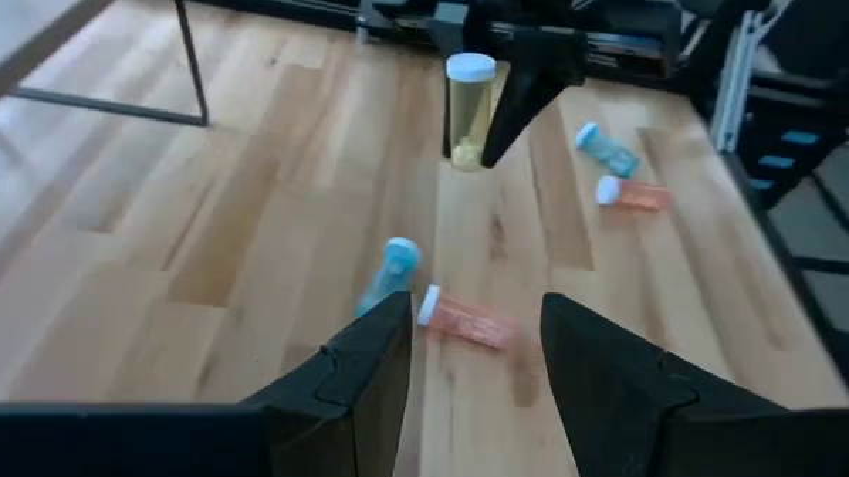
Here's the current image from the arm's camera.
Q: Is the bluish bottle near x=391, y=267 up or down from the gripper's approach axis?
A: down
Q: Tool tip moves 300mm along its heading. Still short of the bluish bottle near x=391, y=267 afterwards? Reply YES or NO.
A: NO
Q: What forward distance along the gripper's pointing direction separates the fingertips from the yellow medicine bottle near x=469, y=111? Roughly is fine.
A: ~176mm
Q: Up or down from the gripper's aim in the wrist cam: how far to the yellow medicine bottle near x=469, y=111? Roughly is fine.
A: 32mm up
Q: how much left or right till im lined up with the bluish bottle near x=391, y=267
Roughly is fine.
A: 46mm left
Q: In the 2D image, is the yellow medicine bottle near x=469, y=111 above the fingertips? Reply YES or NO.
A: YES
